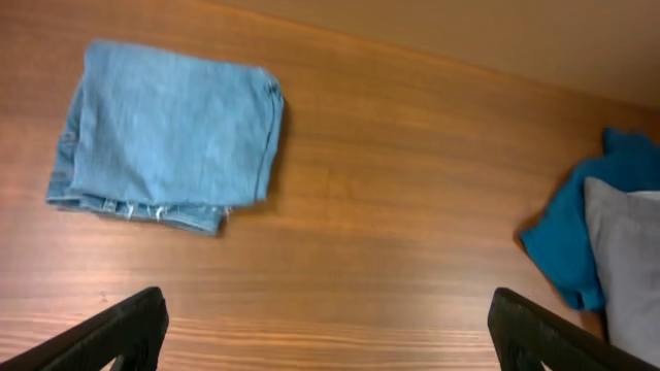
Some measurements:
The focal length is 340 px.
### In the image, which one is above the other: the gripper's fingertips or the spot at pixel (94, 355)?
the gripper's fingertips

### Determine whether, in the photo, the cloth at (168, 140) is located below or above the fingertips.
above

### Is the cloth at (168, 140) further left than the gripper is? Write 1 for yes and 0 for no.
1

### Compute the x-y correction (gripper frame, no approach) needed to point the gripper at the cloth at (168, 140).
205 mm to the left, then 61 mm down

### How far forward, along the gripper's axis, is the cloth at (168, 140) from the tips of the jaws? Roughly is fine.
332 mm

